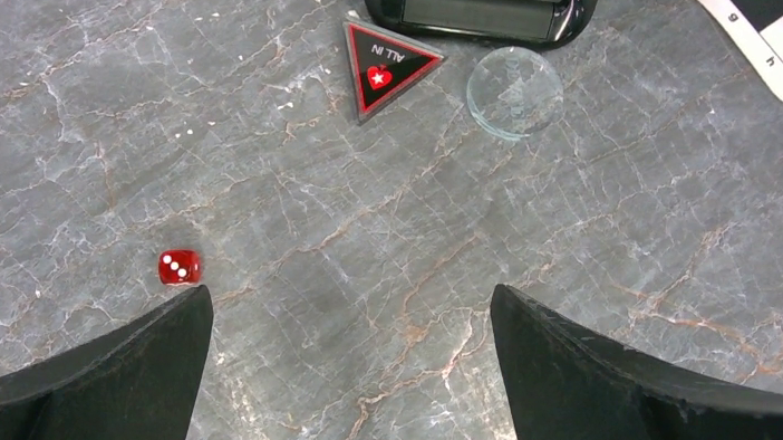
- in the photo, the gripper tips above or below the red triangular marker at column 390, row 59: Below
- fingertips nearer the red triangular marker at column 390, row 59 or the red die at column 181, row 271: The red die
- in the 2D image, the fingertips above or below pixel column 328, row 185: Below
